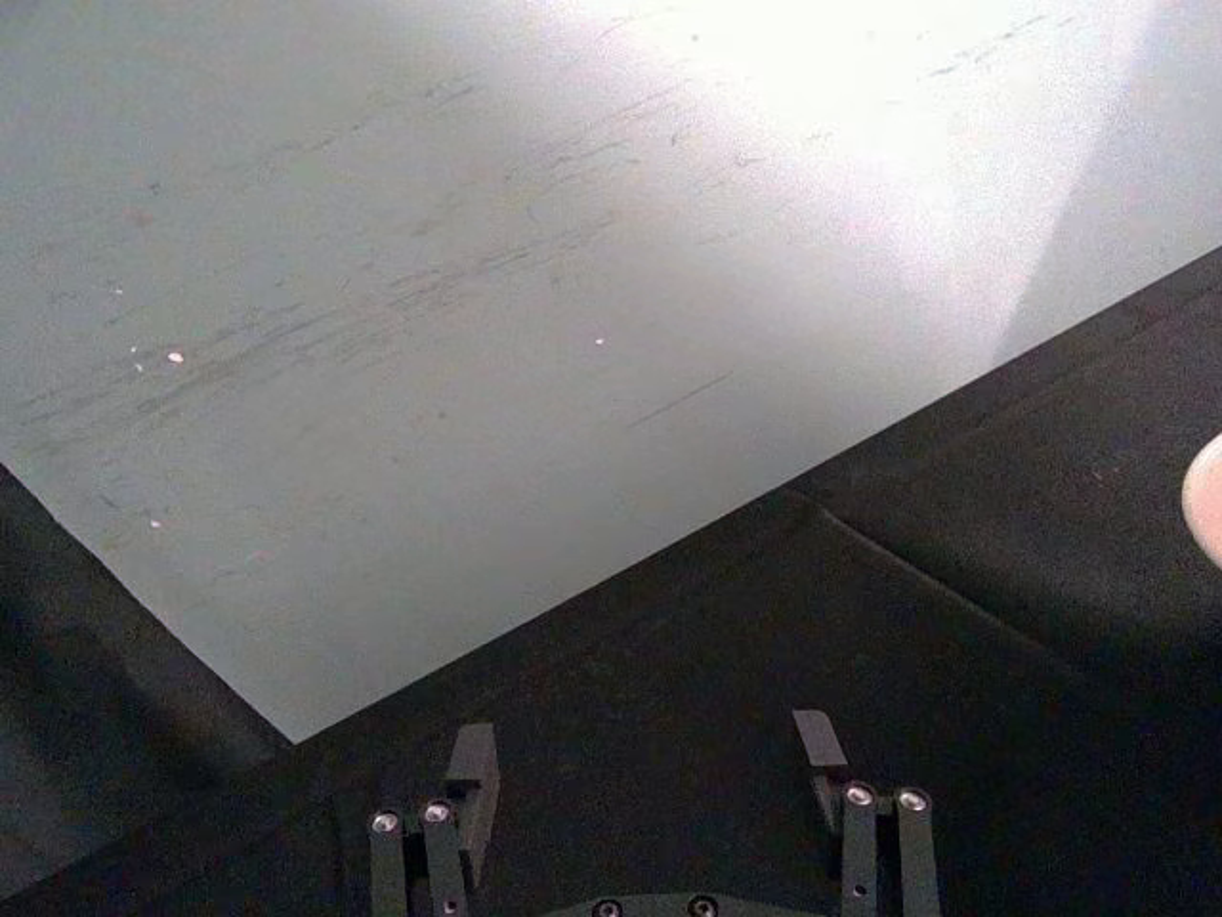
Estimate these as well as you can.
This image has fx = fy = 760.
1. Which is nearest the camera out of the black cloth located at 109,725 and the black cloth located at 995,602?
The black cloth located at 995,602
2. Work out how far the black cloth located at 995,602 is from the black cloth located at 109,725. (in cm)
Around 57.8 centimeters
